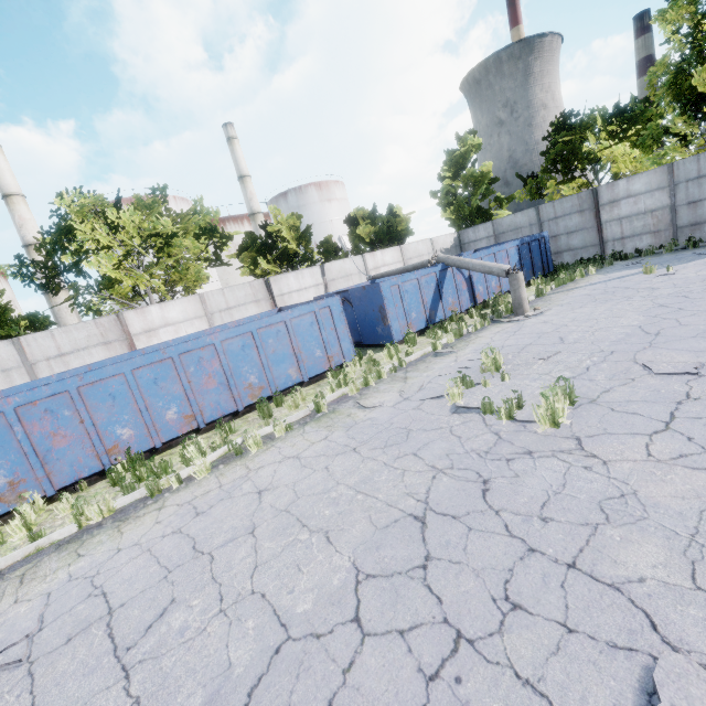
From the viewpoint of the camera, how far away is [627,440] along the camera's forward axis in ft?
13.9

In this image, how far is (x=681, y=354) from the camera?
600 cm

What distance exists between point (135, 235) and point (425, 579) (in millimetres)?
17550

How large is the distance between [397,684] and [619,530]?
7.45ft

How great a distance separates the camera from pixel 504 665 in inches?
93.0

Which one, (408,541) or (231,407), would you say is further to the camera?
(231,407)

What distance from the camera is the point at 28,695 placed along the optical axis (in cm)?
311

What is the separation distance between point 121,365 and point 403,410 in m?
6.04

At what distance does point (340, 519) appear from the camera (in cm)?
427

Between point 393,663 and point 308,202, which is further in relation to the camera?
point 308,202

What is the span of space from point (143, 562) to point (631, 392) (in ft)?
23.5

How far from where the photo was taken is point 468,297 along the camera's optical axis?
14.3 m

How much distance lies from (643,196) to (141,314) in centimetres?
2297

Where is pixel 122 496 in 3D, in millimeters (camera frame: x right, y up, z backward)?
(-4019, -2515, -6168)

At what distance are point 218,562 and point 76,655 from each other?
1.39m

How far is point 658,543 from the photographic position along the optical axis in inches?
114

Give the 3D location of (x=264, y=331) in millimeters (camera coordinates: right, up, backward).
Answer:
(-2380, 577, -9461)

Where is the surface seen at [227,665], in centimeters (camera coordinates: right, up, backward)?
(-102, -255, -288)

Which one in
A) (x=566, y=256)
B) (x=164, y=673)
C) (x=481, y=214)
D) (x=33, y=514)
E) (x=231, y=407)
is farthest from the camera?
(x=481, y=214)

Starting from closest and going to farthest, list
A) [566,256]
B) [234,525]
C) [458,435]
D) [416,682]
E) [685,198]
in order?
[416,682]
[234,525]
[458,435]
[685,198]
[566,256]

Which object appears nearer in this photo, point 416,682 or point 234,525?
point 416,682

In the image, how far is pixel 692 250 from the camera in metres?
14.7

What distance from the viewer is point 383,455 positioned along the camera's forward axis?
17.9ft
